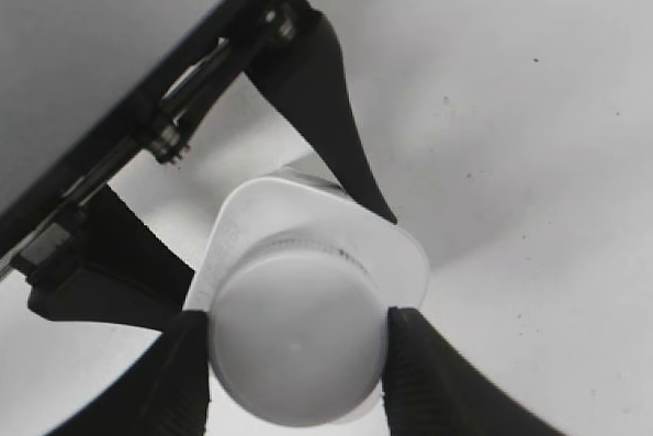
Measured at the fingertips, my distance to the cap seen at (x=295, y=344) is 0.7 centimeters.
